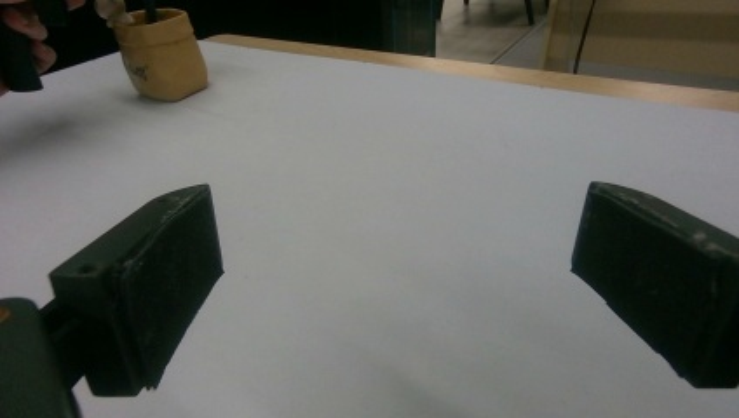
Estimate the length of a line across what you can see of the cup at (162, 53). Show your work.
True size ≈ 7.7 cm
Opposite edges: (124, 67), (195, 42)
Apparent size = √((195 − 124)² + (67 − 42)²) = 75 px
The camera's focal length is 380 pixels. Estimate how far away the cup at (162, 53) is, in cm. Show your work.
Distance from the camera = focal length × true size ÷ apparent size = 380 × 7.7 ÷ 75 = 39.0 cm
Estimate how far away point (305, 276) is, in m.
0.199
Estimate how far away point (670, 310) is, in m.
0.068
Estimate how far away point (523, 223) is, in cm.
21.5
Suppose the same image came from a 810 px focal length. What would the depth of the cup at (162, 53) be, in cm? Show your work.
Distance from the camera = focal length × true size ÷ apparent size = 810 × 7.7 ÷ 75 = 83.2 cm
